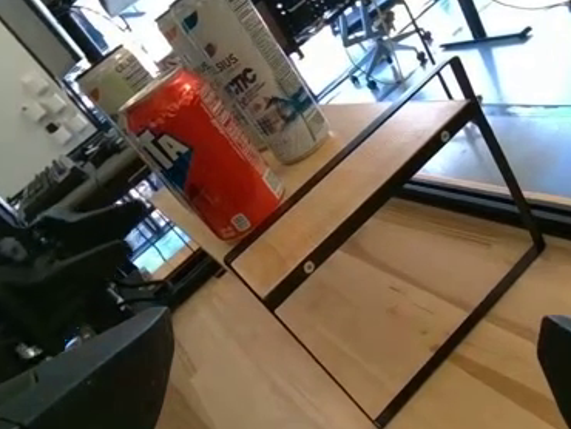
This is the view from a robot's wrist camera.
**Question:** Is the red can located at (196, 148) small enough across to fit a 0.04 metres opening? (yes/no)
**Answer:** No

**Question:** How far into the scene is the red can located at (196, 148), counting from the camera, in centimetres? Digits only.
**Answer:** 33.5

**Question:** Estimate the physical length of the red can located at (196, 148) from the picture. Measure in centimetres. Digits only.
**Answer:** 11.9

